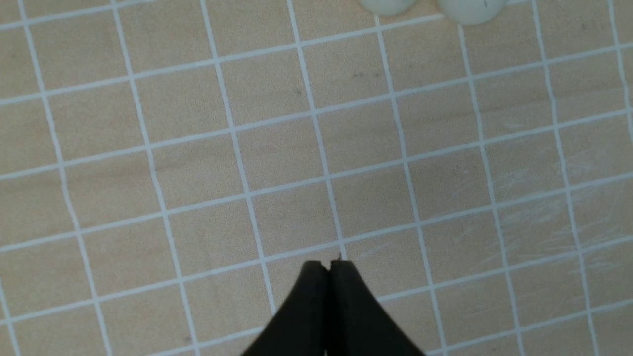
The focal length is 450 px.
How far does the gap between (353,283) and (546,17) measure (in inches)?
9.82

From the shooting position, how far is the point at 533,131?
0.276 meters

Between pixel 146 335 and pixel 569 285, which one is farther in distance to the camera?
pixel 569 285

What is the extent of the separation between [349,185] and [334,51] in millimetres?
79

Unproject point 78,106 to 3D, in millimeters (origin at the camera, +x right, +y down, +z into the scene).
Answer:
(-133, -43, 248)

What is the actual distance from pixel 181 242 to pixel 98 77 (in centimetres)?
10.2

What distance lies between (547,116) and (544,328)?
132 mm

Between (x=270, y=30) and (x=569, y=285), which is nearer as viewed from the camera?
(x=270, y=30)

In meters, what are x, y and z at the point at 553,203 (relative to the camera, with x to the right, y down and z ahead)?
(0.146, 0.012, 0.279)

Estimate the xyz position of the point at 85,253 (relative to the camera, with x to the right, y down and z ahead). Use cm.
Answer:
(-13.0, 3.9, 25.1)

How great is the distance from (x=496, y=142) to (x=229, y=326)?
0.194m

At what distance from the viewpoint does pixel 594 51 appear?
27.8 cm

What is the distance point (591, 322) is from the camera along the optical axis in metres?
0.285

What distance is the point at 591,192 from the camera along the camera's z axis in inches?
11.07

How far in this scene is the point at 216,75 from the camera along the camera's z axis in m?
0.255

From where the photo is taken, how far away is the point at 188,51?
0.829ft

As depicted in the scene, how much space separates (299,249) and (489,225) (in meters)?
0.118

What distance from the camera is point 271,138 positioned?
259 millimetres

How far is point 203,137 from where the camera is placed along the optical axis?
0.838 ft

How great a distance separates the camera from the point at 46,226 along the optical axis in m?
0.248
